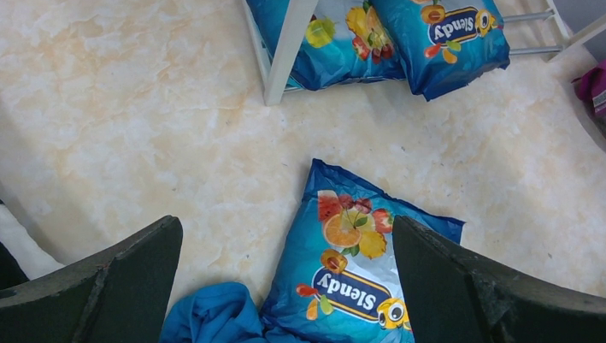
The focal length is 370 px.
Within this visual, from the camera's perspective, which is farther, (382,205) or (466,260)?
(382,205)

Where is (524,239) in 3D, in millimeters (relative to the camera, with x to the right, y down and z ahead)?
(286, 87, 485)

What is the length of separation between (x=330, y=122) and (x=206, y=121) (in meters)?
0.152

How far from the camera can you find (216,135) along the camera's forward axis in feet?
1.413

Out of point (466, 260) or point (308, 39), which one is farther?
point (308, 39)

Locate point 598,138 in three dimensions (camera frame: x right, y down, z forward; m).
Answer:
(0.433, -0.047, 0.557)

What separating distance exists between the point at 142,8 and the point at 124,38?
4.8cm

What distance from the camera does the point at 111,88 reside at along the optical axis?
0.417m

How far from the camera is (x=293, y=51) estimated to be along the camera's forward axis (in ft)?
1.147

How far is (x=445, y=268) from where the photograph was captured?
10.1cm

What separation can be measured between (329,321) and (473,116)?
1.127 feet

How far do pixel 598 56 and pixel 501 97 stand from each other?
0.697 ft

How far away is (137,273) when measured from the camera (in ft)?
0.335

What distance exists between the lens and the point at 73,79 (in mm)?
410

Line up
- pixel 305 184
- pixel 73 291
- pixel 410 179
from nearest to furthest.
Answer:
pixel 73 291, pixel 305 184, pixel 410 179

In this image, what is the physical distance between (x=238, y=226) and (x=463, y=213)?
0.929ft

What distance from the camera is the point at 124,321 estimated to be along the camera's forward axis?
3.71 inches

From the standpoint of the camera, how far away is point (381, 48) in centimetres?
44.5

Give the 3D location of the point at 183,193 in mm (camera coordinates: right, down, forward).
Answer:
(-133, 25, 405)

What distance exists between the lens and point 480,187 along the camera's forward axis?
491 mm

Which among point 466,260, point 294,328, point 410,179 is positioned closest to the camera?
point 466,260

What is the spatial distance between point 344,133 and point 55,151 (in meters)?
0.331

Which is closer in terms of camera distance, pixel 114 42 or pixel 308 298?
pixel 308 298
